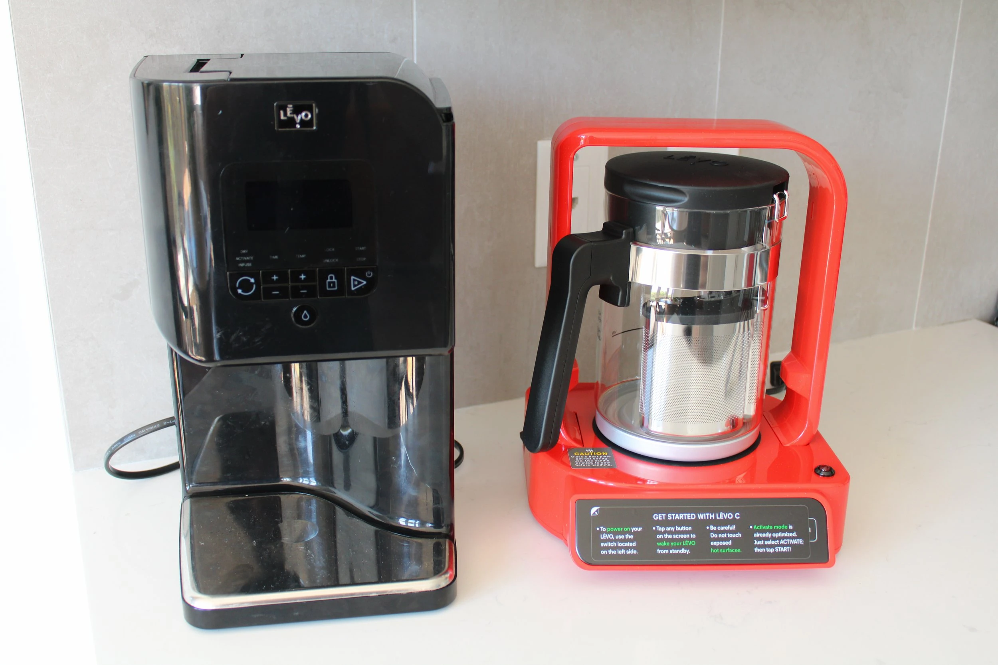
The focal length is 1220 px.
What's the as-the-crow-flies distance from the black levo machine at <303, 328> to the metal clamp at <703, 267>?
It comes to 25 centimeters.
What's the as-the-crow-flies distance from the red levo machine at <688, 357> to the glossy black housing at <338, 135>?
It comes to 28 centimeters.
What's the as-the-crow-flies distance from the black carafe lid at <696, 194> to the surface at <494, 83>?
It comes to 24 centimeters.
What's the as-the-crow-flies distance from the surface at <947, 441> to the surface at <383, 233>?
It comes to 52 centimeters.
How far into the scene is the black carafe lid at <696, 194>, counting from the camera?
The camera is 73 centimeters from the black carafe lid at <696, 194>.
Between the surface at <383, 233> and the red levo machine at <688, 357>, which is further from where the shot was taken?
The farther one is the red levo machine at <688, 357>.
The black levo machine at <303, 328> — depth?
It's about 67 centimeters away.
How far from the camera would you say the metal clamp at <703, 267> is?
75 centimeters, roughly.
